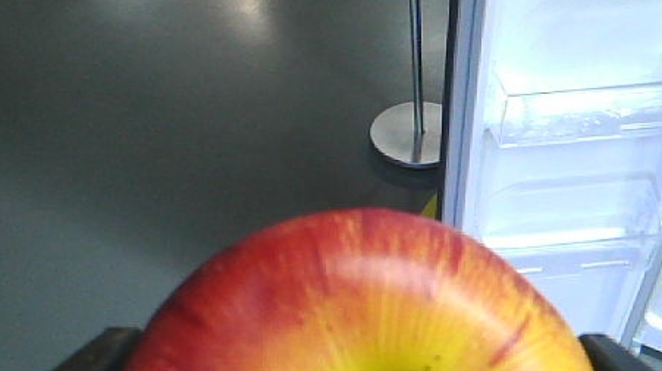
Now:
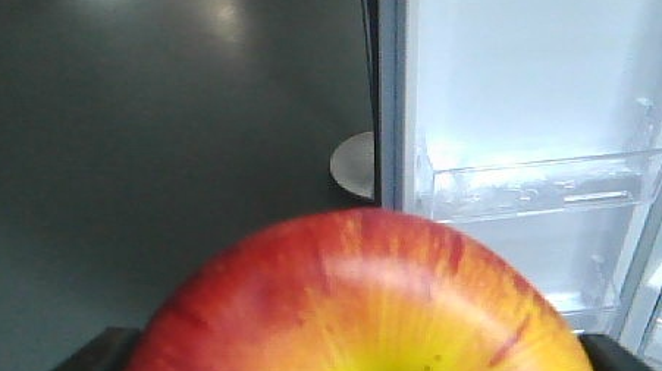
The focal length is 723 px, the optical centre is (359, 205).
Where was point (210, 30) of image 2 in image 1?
[248, 9]
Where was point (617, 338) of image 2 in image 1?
[656, 274]
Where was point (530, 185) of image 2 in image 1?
[589, 113]
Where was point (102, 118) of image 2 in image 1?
[148, 90]
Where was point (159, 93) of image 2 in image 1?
[201, 67]
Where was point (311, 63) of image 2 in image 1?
[347, 41]
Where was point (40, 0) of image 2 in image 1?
out of view
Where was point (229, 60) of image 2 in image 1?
[267, 38]
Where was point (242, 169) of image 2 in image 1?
[285, 137]
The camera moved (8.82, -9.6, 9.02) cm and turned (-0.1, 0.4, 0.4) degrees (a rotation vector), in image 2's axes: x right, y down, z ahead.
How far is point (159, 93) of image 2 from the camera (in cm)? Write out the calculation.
In image 1: (201, 67)
Lens distortion: small
Corrected for the turn = (201, 67) rotated by (0.1, -0.4, -0.4) degrees = (195, 67)
Disparity in x = 195 − 159 = 36 px
Pixels from centre = 195 − 359 = -164 px
Depth = (focal length × move right − pixels from centre × move ahead) ÷ disparity = (723 × 8.82 − (-164) × 9.02) ÷ 36 = (6376.86 − (-1479.28)) ÷ 36 = 7856.14 ÷ 36 = 218.2 cm
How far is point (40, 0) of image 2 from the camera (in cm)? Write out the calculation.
In image 1: out of view, so can't triangulate
Estimated depth ≈ 267.2 cm
